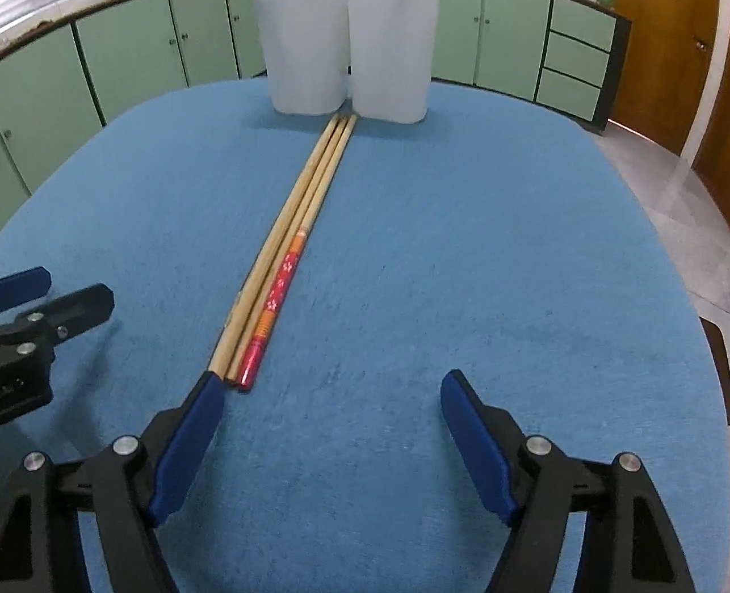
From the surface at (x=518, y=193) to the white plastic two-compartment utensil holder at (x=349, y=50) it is 6.9 inches.
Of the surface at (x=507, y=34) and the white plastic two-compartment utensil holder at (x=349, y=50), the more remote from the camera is the surface at (x=507, y=34).
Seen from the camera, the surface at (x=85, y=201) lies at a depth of 8.1 inches.
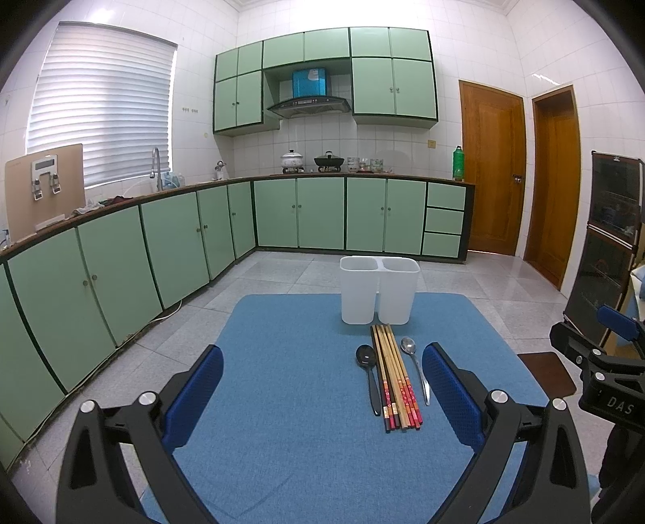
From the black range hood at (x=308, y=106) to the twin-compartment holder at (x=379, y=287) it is 87.4 inches.
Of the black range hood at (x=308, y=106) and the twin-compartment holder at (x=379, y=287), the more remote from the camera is the black range hood.
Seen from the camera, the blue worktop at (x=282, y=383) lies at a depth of 13.8 inches.
